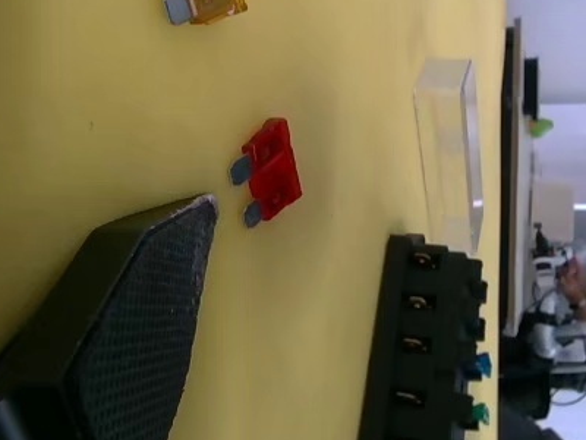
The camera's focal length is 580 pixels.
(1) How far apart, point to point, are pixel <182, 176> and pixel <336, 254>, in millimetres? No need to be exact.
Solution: roughly 88 millimeters
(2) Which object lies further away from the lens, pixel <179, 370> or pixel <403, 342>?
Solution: I'd go with pixel <403, 342>.
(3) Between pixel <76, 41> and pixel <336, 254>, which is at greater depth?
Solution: It's pixel <336, 254>.
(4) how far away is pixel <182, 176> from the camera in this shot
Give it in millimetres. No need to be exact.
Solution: Roughly 103 millimeters from the viewpoint.
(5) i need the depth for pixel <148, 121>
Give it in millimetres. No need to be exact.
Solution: It's roughly 96 millimeters from the lens.
